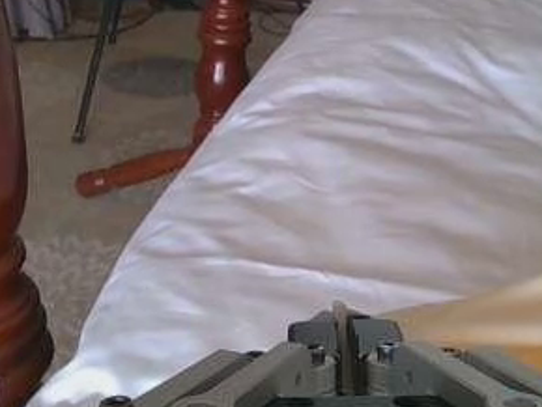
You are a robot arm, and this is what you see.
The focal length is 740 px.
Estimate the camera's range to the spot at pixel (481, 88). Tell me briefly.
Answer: Maybe 0.660 meters.
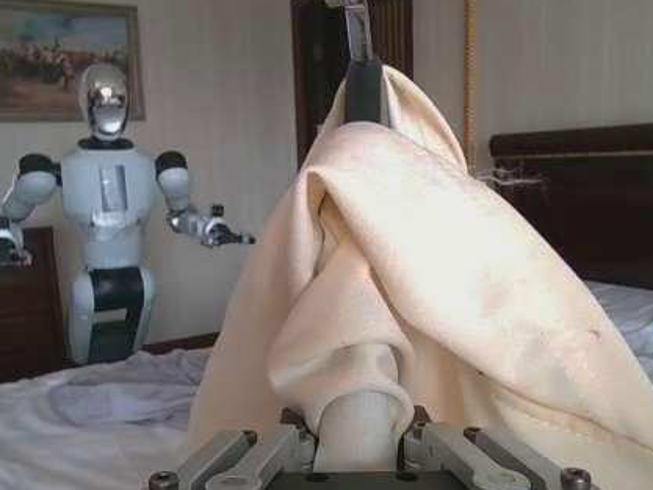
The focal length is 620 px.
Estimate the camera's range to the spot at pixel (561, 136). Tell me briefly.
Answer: Maybe 2.207 meters.
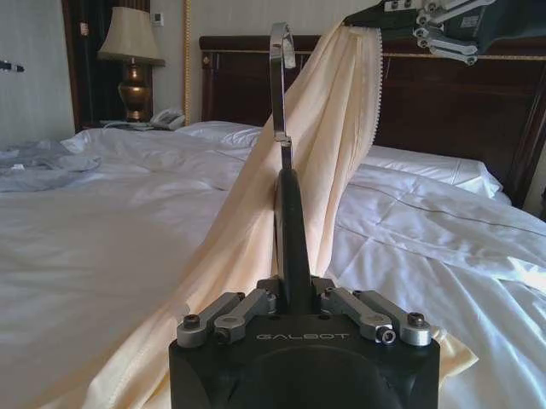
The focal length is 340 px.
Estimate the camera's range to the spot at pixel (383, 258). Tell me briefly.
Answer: Maybe 0.638 meters.
